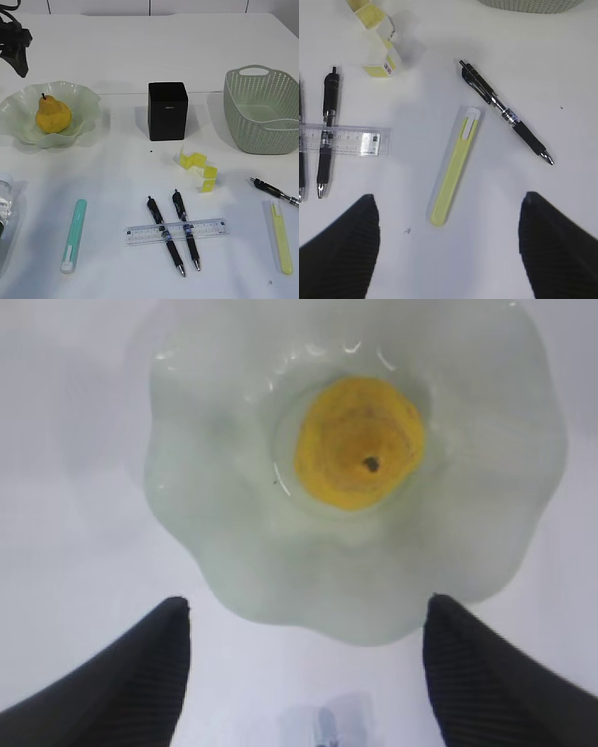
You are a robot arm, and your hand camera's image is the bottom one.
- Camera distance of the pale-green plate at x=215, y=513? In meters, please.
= 0.292
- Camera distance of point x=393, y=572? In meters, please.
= 0.294
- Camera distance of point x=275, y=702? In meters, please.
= 0.295
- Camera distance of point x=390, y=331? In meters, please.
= 0.278
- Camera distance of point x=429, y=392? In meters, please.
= 0.288
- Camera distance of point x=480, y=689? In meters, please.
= 0.088
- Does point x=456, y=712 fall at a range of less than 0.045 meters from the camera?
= no
